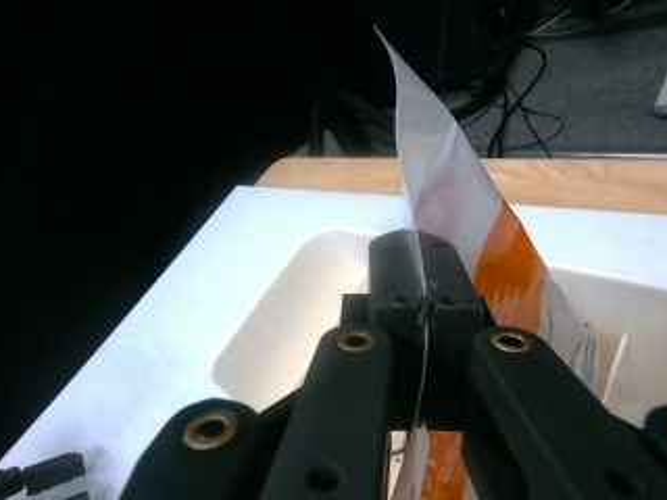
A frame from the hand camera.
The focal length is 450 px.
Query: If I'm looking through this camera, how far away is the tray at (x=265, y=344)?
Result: Roughly 11.8 in from the viewpoint.
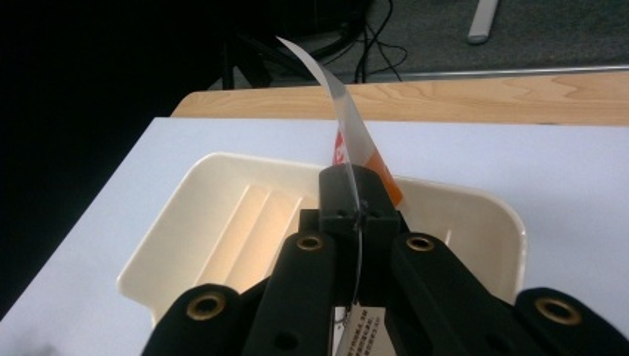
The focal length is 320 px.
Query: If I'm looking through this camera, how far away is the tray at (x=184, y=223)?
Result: Roughly 10.3 in from the viewpoint.
